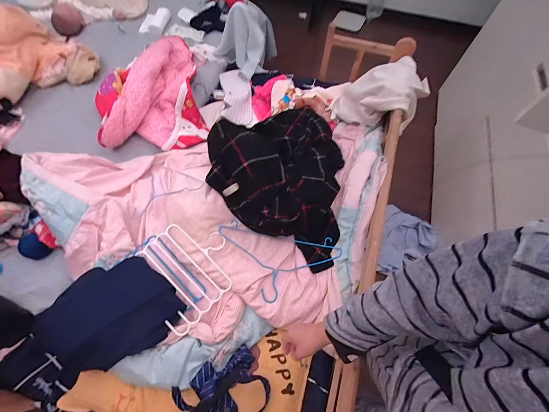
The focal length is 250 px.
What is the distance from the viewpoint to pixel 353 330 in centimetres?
44.6

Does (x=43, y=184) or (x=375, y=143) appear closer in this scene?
(x=43, y=184)

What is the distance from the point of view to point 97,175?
0.985m

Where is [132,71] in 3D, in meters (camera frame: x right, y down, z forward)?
(-0.638, -0.604, 1.132)

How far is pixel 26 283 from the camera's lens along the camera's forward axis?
0.841 metres

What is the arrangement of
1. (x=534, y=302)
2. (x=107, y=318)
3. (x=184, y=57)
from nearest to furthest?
(x=534, y=302) < (x=107, y=318) < (x=184, y=57)

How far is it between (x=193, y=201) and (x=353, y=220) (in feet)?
1.756

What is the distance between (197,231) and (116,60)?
5.207 feet

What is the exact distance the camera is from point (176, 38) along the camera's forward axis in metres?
1.471

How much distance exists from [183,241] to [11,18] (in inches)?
54.18

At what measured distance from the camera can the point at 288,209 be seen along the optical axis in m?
0.788

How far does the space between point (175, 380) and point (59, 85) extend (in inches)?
61.41

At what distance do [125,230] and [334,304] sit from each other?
730 mm

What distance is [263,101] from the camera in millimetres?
1362

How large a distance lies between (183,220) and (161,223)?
11.7 centimetres

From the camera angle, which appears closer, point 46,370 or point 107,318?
point 107,318

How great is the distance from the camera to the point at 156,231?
874 millimetres

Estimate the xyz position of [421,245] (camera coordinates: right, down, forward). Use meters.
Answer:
(0.848, 0.227, 1.448)

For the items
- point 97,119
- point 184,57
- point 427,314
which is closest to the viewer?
point 427,314

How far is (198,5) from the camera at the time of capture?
5.228 ft

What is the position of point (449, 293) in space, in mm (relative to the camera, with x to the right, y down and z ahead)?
(216, 108, 310)

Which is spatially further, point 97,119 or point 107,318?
point 97,119

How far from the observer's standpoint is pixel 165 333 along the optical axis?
0.731 metres
